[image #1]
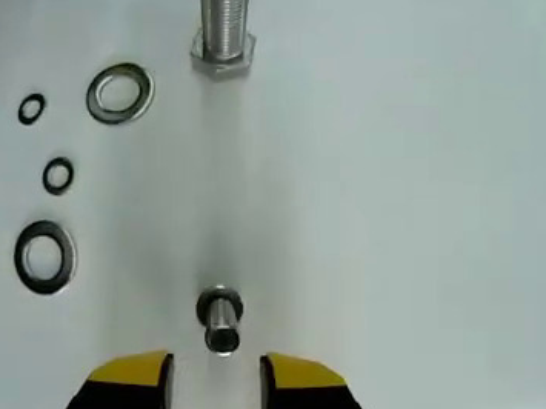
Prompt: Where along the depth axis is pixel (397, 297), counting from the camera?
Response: Estimated at 0.148 metres.

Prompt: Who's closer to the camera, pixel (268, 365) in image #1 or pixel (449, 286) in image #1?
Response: Pixel (268, 365) in image #1 sits closer.

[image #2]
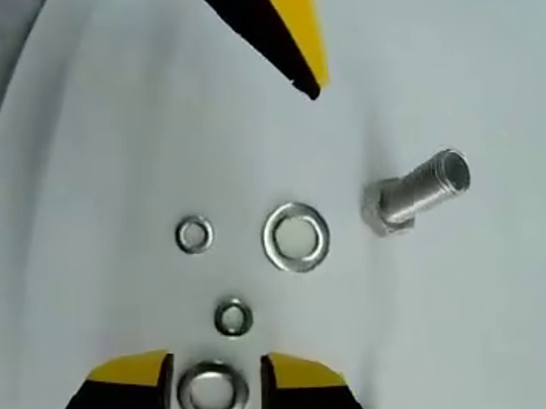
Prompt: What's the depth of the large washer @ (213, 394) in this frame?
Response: About 0.138 metres from the camera.

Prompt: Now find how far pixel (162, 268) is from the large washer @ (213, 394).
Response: I get 0.069 metres.

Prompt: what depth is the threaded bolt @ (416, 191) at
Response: Around 0.132 metres.

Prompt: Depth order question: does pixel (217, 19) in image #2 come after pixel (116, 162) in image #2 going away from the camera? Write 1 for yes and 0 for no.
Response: 1

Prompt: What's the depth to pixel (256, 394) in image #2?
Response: Pixel (256, 394) in image #2 sits about 0.142 metres away.

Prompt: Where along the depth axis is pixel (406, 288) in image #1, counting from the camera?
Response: Roughly 0.149 metres from the viewpoint.

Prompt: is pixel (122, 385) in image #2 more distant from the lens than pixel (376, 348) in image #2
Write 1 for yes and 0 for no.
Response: 0

